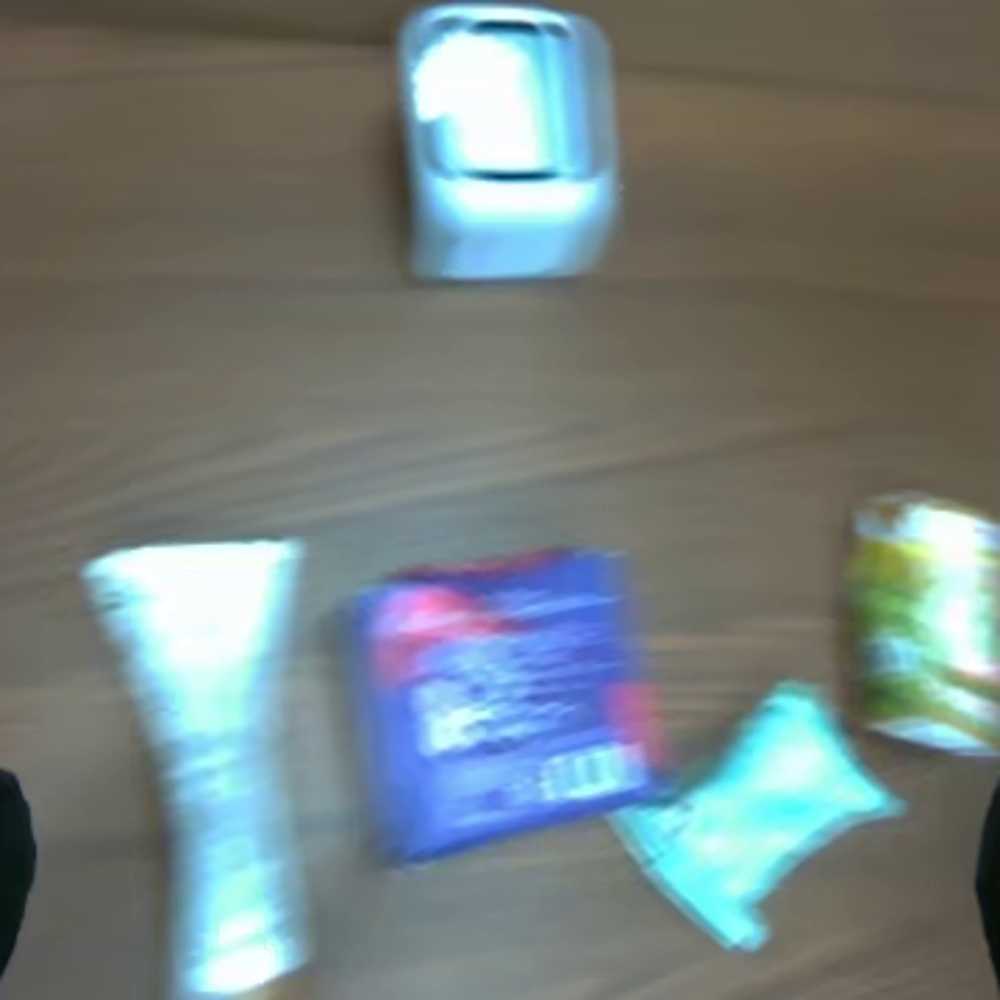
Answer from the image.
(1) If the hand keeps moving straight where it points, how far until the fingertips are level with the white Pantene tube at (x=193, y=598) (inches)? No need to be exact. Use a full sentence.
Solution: Along where the gripper points, the separation between its tips and the white Pantene tube at (x=193, y=598) is 11 in.
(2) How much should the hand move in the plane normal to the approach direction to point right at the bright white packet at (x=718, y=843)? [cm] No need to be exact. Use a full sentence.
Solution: The alignment correction needed for the bright white packet at (x=718, y=843) in the gripper's own frame is 11 cm to the right and 27 cm down.
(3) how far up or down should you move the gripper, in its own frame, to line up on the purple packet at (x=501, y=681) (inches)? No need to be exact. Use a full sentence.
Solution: The gripper's vertical error to the purple packet at (x=501, y=681), expressed in its own frame, is 7 in down.
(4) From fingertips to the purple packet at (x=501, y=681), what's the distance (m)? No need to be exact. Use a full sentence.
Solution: Distance from the claw tips to the purple packet at (x=501, y=681) is estimated at 0.31 m.
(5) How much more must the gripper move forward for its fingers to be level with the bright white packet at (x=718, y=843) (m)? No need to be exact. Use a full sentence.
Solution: Along the gripper's pointing direction, the bright white packet at (x=718, y=843) lies ahead of the fingertips by 0.25 m.
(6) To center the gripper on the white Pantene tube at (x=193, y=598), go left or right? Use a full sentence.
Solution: Compared with the jaws, the white Pantene tube at (x=193, y=598) is off to the left.
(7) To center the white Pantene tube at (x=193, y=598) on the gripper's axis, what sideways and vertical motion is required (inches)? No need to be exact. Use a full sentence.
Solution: Aligning the claw with the white Pantene tube at (x=193, y=598) in gripper coordinates takes 5 in to the left and 6 in down.
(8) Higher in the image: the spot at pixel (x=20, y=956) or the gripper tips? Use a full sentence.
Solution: In the image, the gripper tips appear higher than the spot at pixel (x=20, y=956).
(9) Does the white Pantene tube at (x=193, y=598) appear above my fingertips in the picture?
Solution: Yes.
